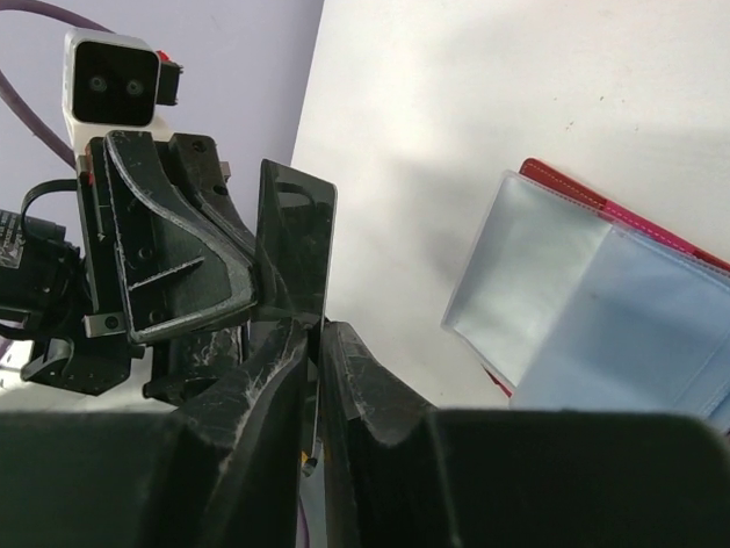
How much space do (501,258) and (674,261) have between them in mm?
97

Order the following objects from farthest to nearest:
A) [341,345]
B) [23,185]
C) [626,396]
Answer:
[23,185], [626,396], [341,345]

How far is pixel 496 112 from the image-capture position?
0.980 ft

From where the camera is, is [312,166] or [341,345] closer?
[341,345]

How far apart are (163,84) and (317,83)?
37.6 cm

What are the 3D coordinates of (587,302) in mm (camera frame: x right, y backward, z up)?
(93, -219, -12)

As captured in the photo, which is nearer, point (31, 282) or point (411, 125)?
point (31, 282)

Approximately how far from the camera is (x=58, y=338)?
0.31 metres

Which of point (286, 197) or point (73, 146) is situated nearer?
point (286, 197)

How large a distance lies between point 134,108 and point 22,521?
27.3cm

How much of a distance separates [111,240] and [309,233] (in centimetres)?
12.9

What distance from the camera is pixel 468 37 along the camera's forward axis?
332mm

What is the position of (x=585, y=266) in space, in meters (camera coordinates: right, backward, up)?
(0.095, -0.224, 0.003)

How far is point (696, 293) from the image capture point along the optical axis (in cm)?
17.9

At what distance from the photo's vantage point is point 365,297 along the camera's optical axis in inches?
16.70

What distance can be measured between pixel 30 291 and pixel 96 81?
12.5cm

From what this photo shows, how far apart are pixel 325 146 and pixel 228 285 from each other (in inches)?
15.69

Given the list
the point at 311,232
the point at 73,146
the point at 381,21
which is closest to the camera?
the point at 311,232

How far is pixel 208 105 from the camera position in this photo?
0.64m

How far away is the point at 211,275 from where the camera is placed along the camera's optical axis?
196 millimetres

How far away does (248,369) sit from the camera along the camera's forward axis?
99 millimetres

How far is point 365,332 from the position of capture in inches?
16.43

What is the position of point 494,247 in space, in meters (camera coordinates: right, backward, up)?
(0.071, -0.283, 0.014)
